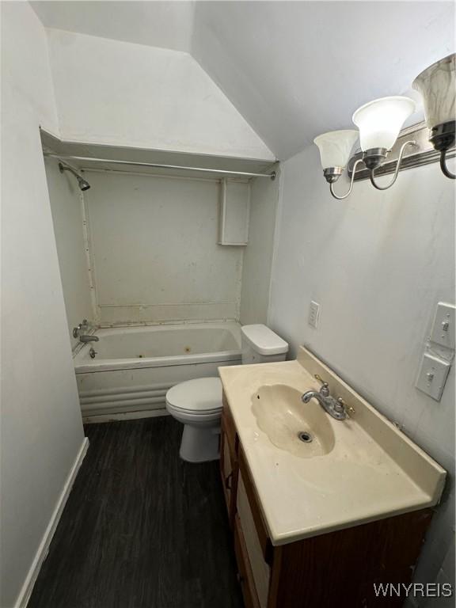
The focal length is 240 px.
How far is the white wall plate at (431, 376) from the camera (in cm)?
69.1
